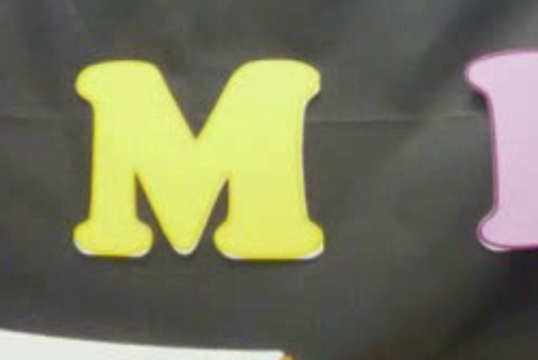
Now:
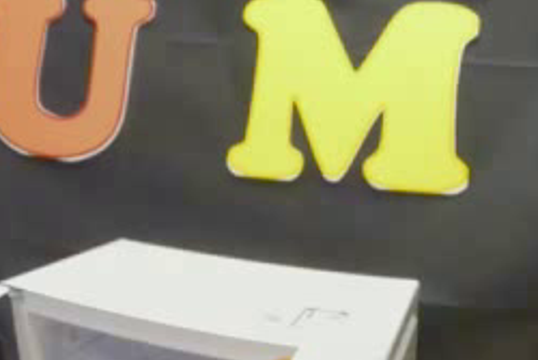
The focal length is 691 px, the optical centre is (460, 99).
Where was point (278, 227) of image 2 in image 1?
[132, 306]
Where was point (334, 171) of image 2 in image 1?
[184, 243]
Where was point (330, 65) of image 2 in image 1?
[169, 133]
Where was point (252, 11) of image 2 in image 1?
[85, 81]
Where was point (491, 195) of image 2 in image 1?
[348, 255]
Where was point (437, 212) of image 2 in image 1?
[295, 278]
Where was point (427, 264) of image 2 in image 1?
[289, 331]
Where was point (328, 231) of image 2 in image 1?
[183, 306]
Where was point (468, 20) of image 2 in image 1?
[307, 76]
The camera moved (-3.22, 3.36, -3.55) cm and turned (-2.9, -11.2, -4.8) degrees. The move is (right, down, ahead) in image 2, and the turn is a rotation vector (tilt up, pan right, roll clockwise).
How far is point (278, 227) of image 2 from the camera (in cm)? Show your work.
Match in image 1: (132, 306)
Lens distortion: too large to triangulate
Depth ≈ 96.2 cm
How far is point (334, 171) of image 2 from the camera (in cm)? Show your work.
Match in image 1: (184, 243)
Lens distortion: too large to triangulate
Depth ≈ 96.0 cm
